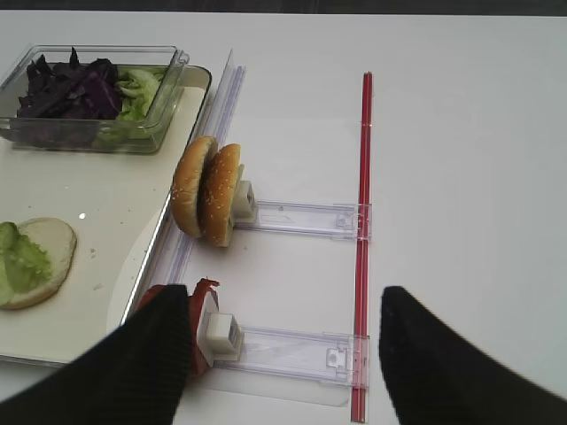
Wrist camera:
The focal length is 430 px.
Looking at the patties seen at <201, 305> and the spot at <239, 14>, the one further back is the spot at <239, 14>.
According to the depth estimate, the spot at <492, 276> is 36 centimeters from the camera.
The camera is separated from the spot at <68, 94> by 47 centimeters.
